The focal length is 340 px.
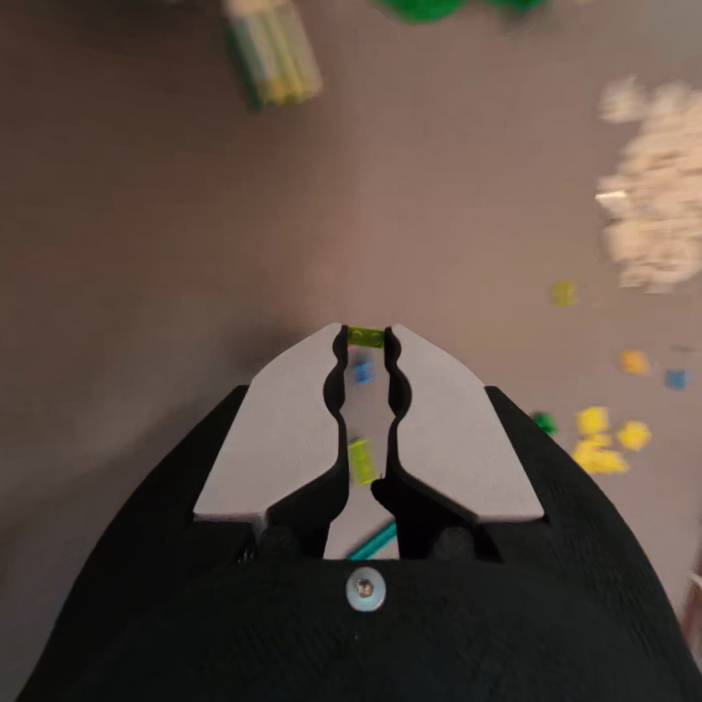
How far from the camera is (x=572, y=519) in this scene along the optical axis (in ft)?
0.20

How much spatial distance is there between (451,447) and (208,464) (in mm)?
53

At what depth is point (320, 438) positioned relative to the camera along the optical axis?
0.08m

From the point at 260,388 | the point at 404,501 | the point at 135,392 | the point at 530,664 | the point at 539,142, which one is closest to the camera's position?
the point at 530,664

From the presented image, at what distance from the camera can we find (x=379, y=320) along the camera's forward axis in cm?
18.3

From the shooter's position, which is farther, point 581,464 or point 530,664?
point 581,464

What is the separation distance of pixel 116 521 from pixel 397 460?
54mm

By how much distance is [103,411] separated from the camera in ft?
0.50

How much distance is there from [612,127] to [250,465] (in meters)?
0.28

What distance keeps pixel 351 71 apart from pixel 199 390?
16.6 centimetres

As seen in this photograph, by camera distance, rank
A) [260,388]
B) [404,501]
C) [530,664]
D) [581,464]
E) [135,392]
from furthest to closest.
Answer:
[581,464], [135,392], [260,388], [404,501], [530,664]

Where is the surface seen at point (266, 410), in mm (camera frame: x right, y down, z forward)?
(-21, 15, 88)

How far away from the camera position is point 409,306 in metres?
0.19

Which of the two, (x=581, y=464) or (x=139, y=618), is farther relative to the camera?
(x=581, y=464)

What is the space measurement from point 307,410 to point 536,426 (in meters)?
0.06

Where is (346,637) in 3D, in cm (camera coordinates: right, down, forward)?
(0.0, 3.7, 4.5)

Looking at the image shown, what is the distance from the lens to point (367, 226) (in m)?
0.17

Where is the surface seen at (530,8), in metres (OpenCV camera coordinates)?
(0.098, -0.186, 0.181)

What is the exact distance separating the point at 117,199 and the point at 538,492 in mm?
178

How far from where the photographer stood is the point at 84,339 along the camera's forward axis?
14.9 centimetres

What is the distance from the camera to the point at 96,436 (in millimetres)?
154

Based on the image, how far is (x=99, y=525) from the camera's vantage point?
0.16 meters
